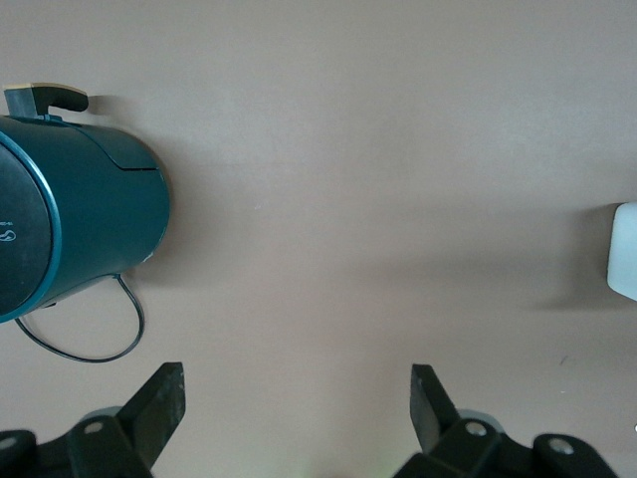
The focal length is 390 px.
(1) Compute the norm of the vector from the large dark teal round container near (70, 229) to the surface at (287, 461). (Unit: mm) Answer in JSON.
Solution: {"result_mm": 548}
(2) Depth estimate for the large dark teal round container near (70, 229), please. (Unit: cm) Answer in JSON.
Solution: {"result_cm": 37.0}
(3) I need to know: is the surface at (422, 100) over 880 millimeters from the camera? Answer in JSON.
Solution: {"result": false}
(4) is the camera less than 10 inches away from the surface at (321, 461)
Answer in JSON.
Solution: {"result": false}
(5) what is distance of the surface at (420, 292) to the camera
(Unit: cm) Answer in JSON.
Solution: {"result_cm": 62.8}
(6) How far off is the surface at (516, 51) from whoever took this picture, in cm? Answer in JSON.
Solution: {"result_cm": 55.8}
